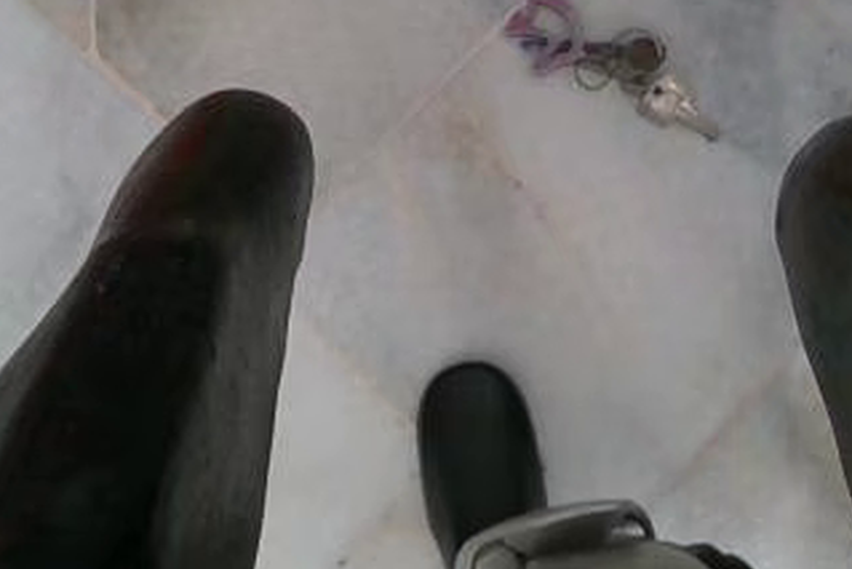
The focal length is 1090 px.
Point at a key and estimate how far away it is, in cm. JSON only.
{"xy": [666, 105], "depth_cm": 69.2}
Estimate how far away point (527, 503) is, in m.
0.623
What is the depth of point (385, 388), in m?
0.667
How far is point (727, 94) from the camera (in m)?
0.695
